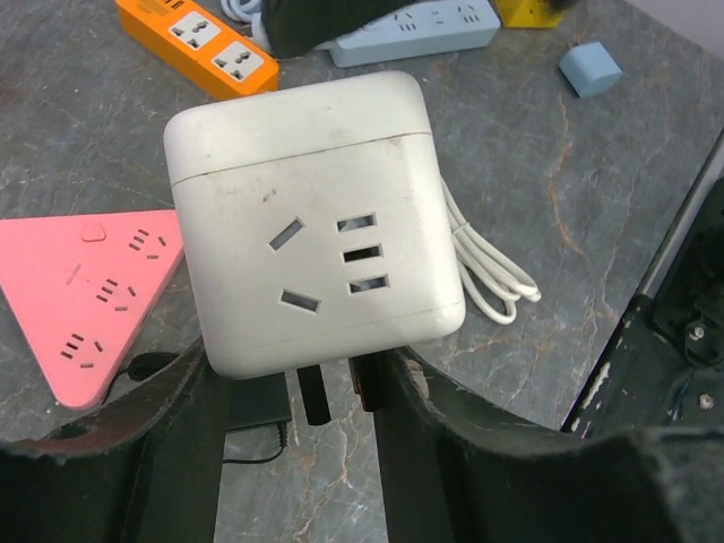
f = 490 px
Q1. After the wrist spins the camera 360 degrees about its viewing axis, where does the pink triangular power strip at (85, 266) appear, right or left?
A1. Left

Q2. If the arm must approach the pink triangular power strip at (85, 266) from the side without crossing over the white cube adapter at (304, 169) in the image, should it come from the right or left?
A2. Left

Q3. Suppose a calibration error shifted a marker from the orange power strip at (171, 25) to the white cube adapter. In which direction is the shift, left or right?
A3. Right

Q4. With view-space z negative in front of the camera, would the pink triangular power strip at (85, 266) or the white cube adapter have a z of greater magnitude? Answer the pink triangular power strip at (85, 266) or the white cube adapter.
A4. The pink triangular power strip

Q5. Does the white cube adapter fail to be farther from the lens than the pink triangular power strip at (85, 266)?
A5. Yes

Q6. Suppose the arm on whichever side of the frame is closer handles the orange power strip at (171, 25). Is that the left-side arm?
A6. Yes

